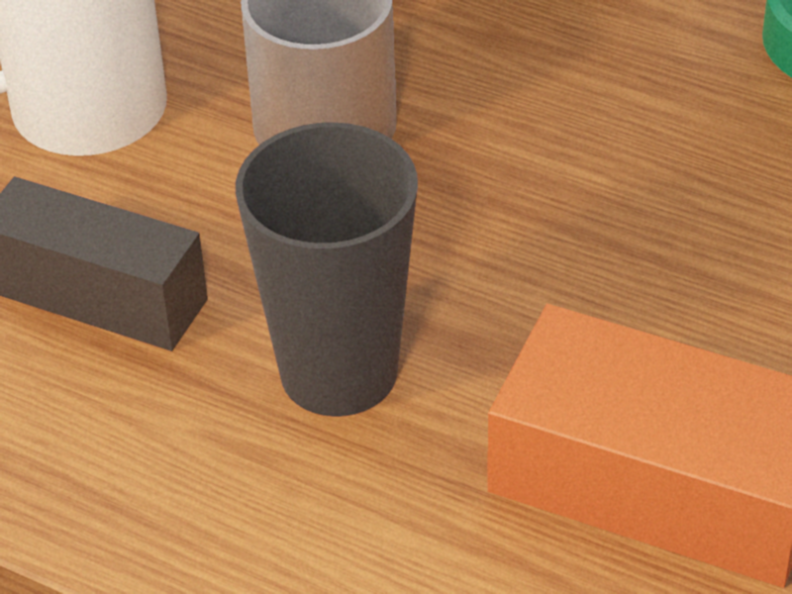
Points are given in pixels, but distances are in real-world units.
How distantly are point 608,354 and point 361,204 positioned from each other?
123mm

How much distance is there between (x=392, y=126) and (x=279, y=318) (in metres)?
0.189

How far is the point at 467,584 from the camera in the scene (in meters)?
0.894

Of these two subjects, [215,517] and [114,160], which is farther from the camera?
[114,160]

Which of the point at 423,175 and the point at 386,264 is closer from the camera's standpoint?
the point at 386,264

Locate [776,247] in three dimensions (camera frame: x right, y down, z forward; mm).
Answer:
(175, -23, 1021)

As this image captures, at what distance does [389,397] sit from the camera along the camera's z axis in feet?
3.163

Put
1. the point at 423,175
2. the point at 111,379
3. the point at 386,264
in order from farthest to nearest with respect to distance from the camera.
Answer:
the point at 423,175 → the point at 111,379 → the point at 386,264

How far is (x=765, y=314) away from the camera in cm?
99.2

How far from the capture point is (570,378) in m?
0.900

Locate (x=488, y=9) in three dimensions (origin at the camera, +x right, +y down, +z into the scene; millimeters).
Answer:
(48, -148, 1145)

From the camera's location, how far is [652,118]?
42.67 inches

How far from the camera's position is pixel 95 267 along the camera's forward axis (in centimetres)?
96.6

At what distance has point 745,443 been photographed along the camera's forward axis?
0.874m

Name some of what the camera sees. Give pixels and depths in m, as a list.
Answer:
- cup (331, 284): 0.885 m

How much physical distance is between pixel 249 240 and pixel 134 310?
0.106 metres

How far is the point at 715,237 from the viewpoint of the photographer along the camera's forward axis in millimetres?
1026

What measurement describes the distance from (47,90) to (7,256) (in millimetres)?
100
